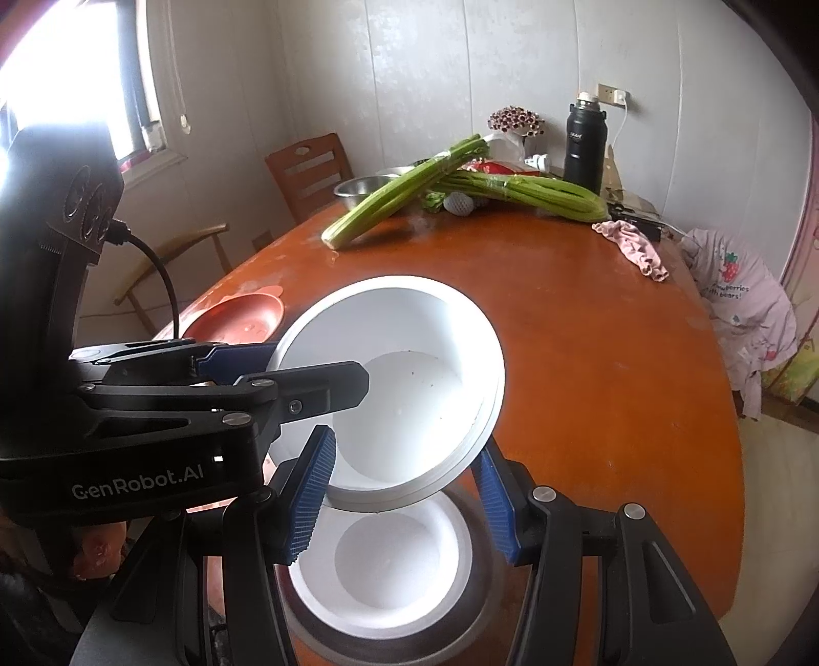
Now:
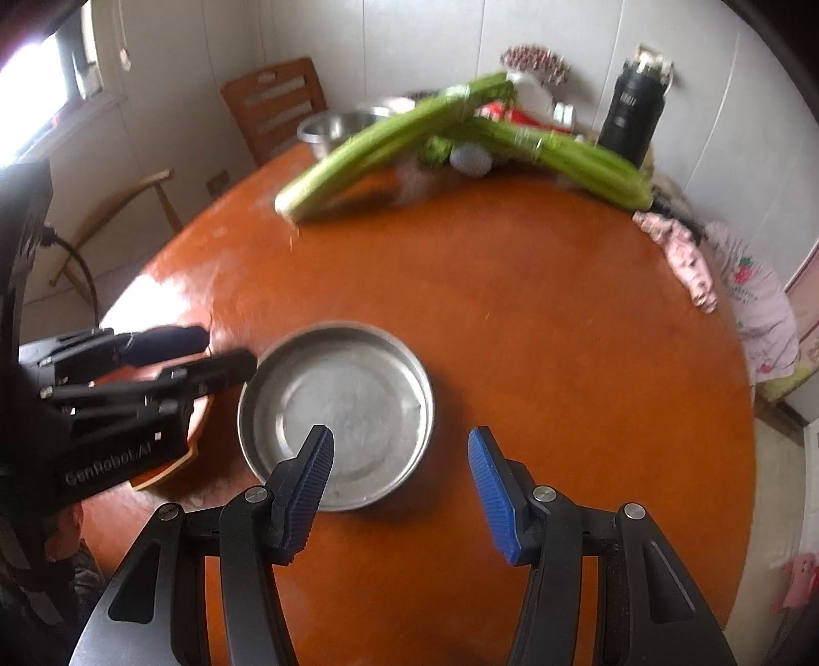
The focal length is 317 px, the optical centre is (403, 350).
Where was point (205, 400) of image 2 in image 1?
[276, 327]
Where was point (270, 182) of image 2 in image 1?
[315, 228]
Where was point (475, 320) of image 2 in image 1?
hidden
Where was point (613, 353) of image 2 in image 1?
[558, 305]
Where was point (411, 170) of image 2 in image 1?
[416, 216]
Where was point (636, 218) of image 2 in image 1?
[594, 226]
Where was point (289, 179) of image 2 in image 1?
[329, 224]
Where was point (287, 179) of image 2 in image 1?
[328, 224]
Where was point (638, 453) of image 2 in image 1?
[583, 362]
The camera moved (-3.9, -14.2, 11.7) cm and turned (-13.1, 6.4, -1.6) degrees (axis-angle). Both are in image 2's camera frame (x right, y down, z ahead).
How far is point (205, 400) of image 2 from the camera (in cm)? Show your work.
In image 1: (276, 327)
Lens distortion: too large to triangulate
Estimated depth ≈ 19.2 cm
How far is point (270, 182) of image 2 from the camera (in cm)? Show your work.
In image 1: (315, 228)
Lens distortion: too large to triangulate
Estimated depth ≈ 41.1 cm
